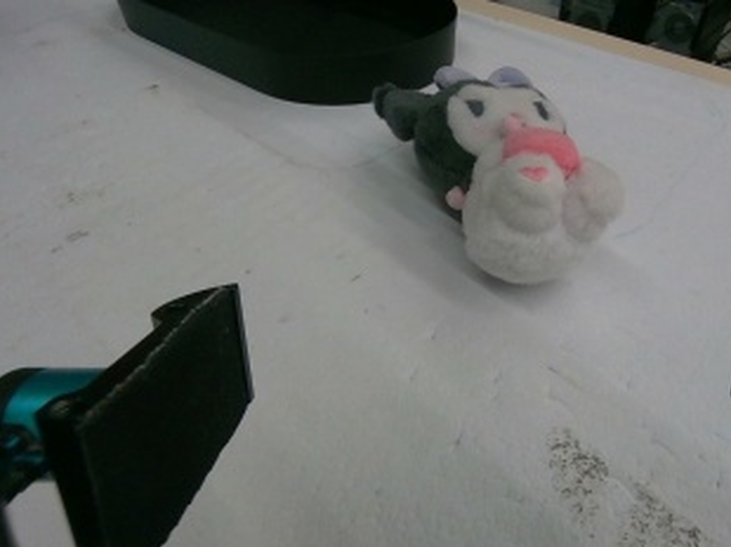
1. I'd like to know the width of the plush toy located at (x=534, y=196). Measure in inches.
2.2 in
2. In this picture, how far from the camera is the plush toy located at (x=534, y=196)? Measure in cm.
16.2 cm
